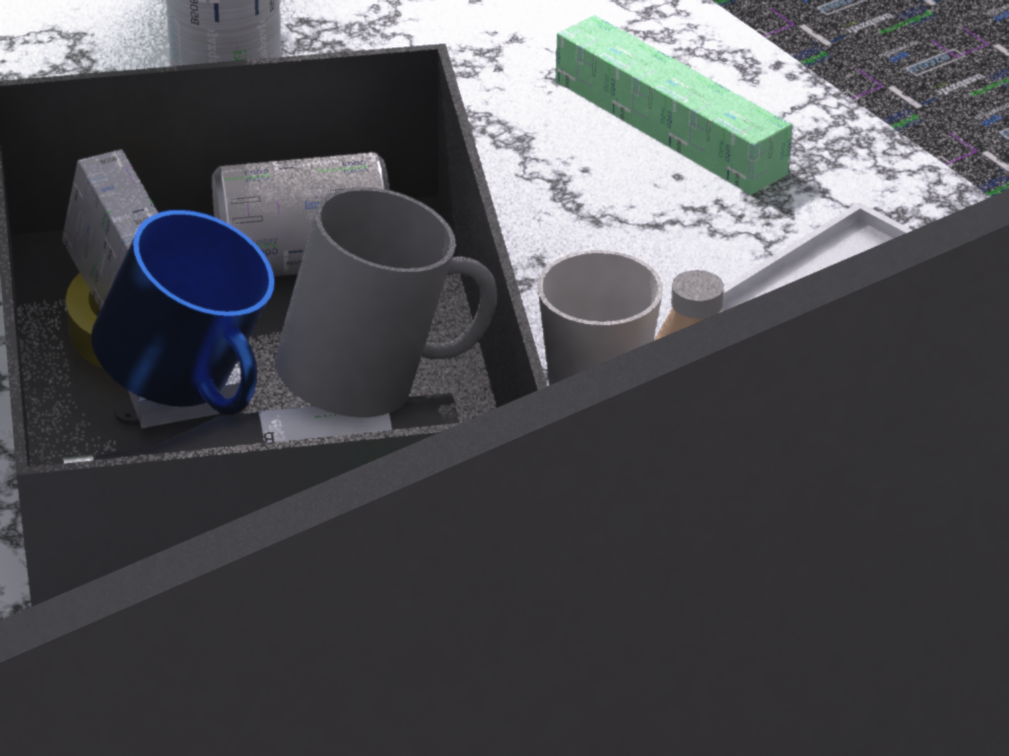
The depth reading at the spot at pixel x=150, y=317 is 184 cm.
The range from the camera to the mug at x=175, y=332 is 184 cm.
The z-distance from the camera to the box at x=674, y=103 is 216 cm.
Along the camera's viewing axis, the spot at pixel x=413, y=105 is 209 cm out.
